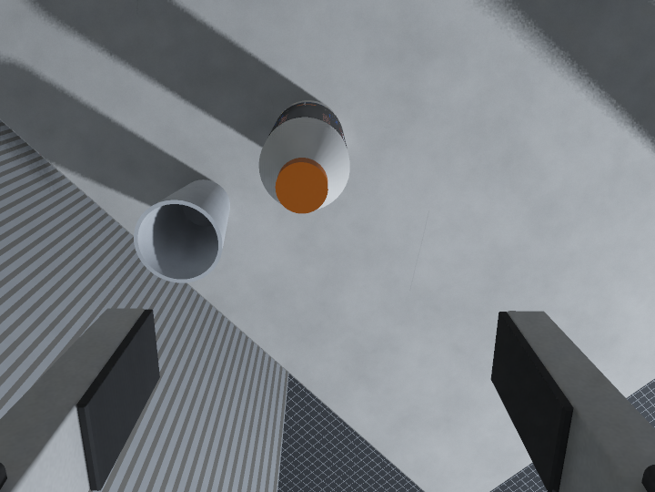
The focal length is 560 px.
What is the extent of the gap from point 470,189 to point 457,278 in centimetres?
8.8

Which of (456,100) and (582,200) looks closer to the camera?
(456,100)

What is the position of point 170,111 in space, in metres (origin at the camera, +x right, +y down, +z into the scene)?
(-0.135, -0.115, 0.477)

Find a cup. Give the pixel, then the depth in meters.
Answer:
(184, 232), 0.485 meters

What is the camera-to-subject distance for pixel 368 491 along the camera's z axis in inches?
66.70

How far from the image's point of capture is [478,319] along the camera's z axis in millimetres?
550

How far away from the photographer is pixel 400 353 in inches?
22.14

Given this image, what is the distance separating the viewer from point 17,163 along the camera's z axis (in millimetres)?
1057

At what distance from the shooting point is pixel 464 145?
48.9 cm

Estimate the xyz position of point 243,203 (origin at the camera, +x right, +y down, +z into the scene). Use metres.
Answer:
(-0.077, -0.039, 0.506)

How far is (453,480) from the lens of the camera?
62.1cm

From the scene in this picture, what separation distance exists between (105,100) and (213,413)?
0.670m

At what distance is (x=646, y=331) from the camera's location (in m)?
0.557

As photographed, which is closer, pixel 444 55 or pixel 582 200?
pixel 444 55

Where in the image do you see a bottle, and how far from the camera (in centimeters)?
[303, 153], 33.2 centimeters

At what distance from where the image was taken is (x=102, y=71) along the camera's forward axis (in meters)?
0.465

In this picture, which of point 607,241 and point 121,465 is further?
point 121,465

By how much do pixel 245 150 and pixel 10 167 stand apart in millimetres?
750

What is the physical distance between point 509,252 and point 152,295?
0.782 m
